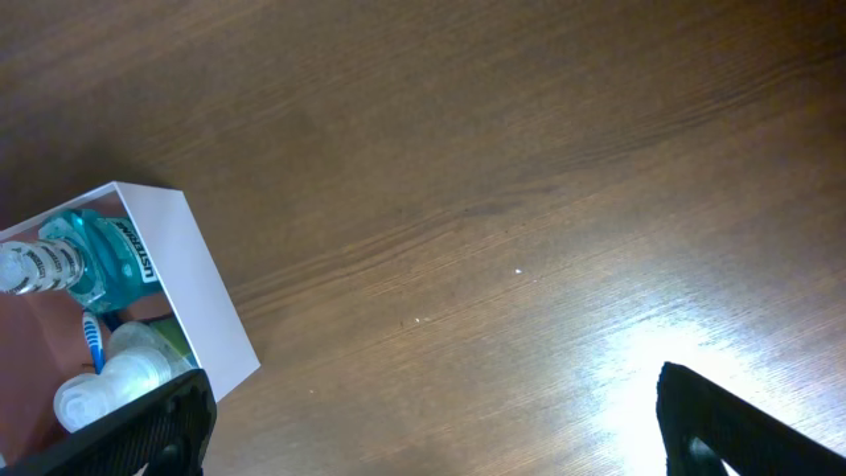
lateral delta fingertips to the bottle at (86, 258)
Left: 22.4 cm

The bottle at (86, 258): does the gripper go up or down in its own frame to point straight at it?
Down

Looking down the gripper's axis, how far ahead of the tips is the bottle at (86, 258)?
18.0 cm

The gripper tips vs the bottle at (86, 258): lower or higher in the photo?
Lower

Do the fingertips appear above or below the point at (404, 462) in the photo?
Above

